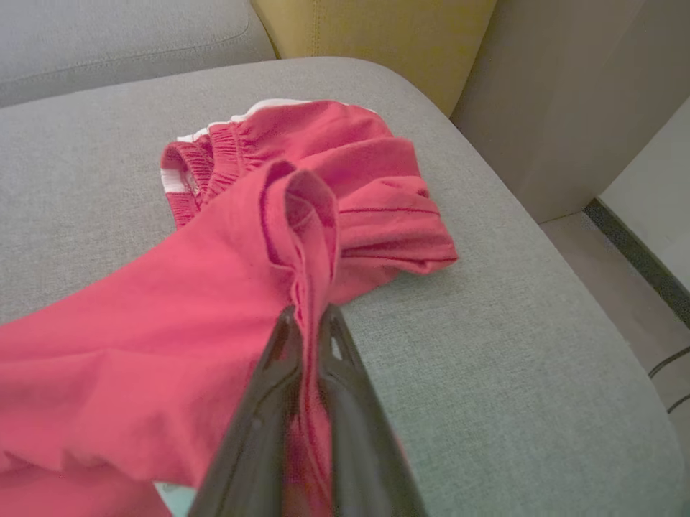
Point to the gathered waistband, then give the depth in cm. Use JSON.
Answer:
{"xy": [204, 154], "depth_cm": 22.3}

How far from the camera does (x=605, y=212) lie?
0.804 meters

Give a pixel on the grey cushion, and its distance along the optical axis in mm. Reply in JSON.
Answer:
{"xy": [491, 373], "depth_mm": 202}

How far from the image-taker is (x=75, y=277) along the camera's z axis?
0.193 m

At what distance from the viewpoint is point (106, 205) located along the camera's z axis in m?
0.228

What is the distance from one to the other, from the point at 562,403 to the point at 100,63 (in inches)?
22.91

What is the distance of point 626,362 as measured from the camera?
216 millimetres

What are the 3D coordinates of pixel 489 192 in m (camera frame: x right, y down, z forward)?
(0.112, -0.052, 0.295)

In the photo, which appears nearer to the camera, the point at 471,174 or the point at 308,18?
the point at 471,174

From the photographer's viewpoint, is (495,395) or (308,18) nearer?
(495,395)

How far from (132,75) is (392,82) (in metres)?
0.329

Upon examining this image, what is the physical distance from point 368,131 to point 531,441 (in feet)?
0.705

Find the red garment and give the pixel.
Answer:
(132, 308)

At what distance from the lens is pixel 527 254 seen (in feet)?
0.849

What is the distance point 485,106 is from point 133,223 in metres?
0.617

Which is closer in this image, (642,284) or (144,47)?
(144,47)

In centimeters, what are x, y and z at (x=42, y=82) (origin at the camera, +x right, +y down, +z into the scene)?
(-37.4, -22.0, 40.4)

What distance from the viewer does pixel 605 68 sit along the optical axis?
48.2 centimetres

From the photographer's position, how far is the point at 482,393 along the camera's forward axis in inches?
7.67

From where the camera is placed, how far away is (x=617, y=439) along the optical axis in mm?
188
